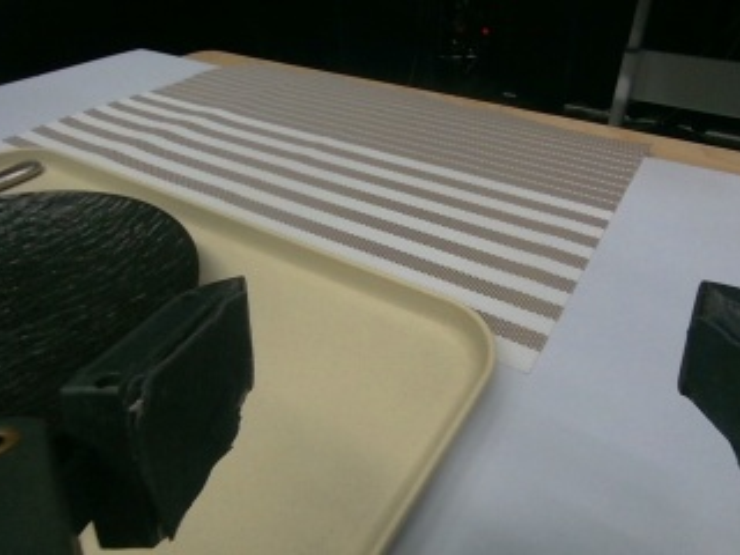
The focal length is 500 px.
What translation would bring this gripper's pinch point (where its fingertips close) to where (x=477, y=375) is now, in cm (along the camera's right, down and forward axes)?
(2.4, 3.3, 8.7)

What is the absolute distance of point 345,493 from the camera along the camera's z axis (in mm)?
170

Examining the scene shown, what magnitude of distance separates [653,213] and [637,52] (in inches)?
55.54

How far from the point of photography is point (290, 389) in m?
0.21

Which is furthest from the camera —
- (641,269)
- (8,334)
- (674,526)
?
(641,269)

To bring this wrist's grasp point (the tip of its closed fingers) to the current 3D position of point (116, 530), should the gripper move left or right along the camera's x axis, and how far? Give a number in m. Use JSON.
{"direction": "left", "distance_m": 0.051}

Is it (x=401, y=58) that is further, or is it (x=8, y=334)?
(x=401, y=58)

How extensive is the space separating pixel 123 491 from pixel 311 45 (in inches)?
63.43

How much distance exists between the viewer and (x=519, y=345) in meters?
0.22

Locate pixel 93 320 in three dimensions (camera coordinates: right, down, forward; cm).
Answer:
(-12.0, 1.9, 23.2)

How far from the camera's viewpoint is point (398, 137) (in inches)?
15.92

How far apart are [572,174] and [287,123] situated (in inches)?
9.39

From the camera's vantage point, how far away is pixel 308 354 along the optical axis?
0.22 m

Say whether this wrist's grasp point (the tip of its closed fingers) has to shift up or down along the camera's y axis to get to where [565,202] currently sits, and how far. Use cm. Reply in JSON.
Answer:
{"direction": "up", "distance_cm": 5.5}

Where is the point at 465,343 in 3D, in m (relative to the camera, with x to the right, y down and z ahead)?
(0.042, 0.029, 0.216)

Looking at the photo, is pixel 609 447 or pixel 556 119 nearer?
pixel 609 447

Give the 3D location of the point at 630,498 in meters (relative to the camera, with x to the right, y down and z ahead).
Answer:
(0.088, 0.075, 0.162)

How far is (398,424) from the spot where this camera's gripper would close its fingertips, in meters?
0.09

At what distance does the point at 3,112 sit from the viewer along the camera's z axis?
0.48m

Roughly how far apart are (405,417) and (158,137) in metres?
0.34

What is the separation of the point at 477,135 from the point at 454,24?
1.60m

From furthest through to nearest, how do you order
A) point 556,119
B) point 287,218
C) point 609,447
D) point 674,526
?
point 556,119 > point 287,218 > point 609,447 > point 674,526

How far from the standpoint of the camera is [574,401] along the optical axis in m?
0.19

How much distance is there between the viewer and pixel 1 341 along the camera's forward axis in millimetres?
225

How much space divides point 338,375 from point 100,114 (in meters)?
0.39

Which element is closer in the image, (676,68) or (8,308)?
(8,308)

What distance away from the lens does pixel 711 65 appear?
133.9 centimetres
